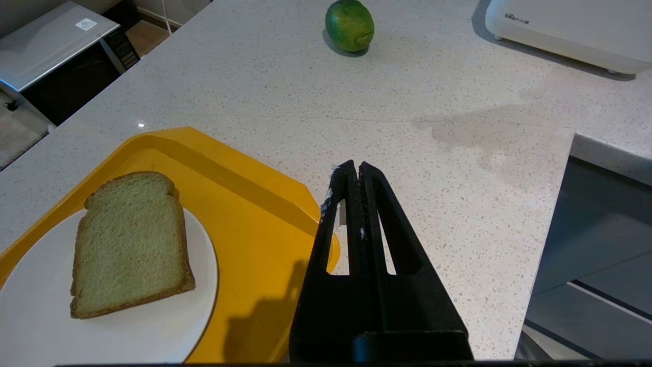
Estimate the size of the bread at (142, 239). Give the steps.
True span ≈ 10.9 cm
Edges: (74, 251), (184, 232)
Span in the image = sqrt((184 - 74)^2 + (251 - 232)^2) = 112 px
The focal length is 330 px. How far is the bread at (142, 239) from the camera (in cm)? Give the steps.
Distance = focal length * true span / span in the image = 330 * 10.9 / 112 = 32.1 cm
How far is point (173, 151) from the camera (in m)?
0.40
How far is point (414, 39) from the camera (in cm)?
52.1
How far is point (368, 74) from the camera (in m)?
0.48
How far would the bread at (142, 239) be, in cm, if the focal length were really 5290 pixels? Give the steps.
Distance = focal length * true span / span in the image = 5290 * 10.9 / 112 = 514.8 cm
